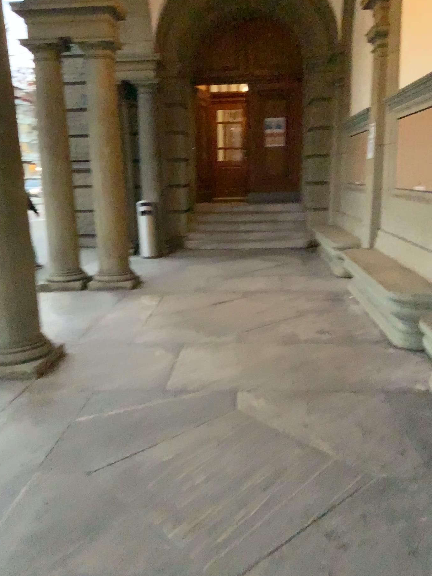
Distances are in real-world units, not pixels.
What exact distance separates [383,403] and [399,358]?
34.3 inches

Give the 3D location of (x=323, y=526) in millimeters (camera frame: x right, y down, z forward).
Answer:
(448, 992, 2113)

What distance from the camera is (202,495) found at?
234 cm

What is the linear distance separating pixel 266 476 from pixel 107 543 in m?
0.81

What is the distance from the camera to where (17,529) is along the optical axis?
84.4 inches

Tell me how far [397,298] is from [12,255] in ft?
10.1

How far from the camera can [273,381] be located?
357 cm

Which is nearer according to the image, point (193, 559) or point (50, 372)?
point (193, 559)

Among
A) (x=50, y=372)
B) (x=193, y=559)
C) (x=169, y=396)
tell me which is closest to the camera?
(x=193, y=559)

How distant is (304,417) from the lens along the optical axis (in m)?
3.05

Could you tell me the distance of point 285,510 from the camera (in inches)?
87.7

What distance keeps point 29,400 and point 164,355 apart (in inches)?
44.2

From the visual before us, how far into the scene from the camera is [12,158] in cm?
367

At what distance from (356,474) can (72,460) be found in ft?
4.75

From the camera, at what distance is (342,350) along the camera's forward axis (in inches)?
163

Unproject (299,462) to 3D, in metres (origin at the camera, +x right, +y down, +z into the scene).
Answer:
(0.43, 0.89, 2.58)

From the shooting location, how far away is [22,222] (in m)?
3.80

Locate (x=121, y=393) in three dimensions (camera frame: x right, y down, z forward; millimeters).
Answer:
(-640, 719, 3448)

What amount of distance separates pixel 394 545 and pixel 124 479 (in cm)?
125

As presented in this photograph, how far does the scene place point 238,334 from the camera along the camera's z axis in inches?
180

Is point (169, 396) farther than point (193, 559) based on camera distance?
Yes

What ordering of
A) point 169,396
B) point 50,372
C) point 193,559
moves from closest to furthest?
1. point 193,559
2. point 169,396
3. point 50,372
